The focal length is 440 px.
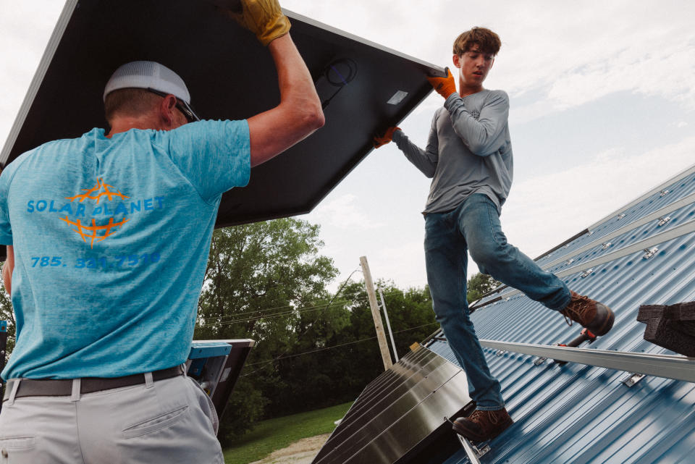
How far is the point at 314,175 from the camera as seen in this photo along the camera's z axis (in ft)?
10.6

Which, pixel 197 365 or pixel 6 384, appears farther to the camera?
pixel 197 365

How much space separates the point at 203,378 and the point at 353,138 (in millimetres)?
1778

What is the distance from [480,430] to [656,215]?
4439 mm

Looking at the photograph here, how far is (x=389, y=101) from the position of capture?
2.68m

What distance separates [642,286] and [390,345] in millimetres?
42987

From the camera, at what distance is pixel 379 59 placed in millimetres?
2227

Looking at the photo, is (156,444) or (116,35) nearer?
(156,444)

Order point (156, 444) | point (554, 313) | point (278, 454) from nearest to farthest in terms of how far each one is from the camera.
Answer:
point (156, 444), point (554, 313), point (278, 454)

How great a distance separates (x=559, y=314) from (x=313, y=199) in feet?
10.6

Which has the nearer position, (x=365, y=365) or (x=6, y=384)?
(x=6, y=384)

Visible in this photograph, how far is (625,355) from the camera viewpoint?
7.02ft

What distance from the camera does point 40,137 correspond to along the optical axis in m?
2.01

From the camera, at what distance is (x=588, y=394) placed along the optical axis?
243cm

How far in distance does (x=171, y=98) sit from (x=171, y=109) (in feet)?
0.14

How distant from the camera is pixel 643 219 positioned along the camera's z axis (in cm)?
575

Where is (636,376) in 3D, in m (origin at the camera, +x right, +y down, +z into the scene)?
(1.42, 0.71, 2.15)

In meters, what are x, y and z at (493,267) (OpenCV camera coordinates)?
(0.80, 0.20, 2.42)

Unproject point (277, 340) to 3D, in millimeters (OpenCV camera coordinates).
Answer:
(-5130, 7974, 32219)

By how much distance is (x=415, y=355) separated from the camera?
11047 millimetres

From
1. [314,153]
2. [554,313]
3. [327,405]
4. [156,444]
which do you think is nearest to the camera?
[156,444]

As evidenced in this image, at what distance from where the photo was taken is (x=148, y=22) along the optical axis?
1.72 meters

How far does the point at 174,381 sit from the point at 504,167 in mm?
2302
